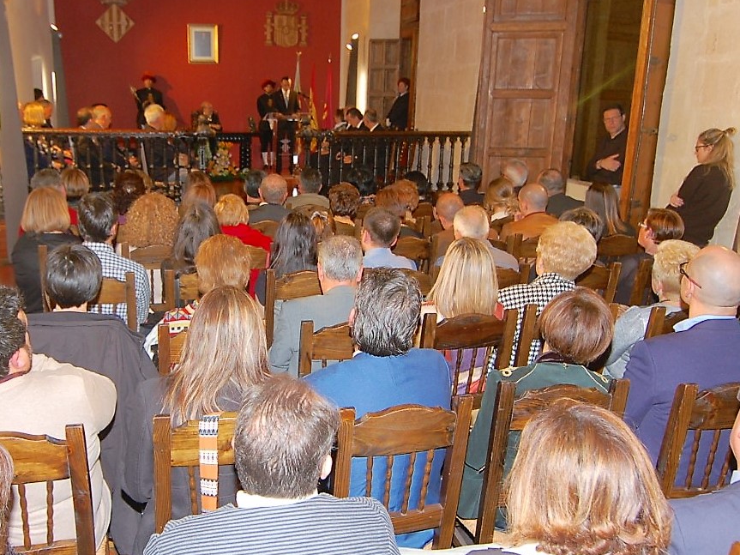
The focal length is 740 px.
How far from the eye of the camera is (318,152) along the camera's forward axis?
28.1ft

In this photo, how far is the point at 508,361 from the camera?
9.53 ft

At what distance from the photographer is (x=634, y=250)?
478cm

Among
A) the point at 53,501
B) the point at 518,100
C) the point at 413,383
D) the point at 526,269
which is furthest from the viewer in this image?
the point at 518,100

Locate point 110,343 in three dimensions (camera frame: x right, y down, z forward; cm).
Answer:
(-91, 23, 261)

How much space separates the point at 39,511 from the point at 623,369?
2.30 m

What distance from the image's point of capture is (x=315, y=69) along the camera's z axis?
1411 cm

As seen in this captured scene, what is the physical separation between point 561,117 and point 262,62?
7482 millimetres

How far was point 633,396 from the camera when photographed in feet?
8.27

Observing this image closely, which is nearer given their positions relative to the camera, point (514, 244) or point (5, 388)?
point (5, 388)

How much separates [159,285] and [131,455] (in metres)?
1.96

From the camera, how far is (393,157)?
29.3 feet

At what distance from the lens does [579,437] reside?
4.44 ft

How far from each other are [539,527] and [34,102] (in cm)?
778

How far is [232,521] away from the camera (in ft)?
4.58

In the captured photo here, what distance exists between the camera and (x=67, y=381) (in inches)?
80.5

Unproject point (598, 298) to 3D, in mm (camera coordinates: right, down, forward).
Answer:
(735, 68, 2403)

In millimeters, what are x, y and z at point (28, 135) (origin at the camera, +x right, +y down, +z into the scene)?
(-3350, -1397, 7223)

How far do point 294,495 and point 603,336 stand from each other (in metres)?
1.29

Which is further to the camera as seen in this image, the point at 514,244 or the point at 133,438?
the point at 514,244

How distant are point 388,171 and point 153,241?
491 cm

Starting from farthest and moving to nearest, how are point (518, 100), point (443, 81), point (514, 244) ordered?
point (443, 81), point (518, 100), point (514, 244)
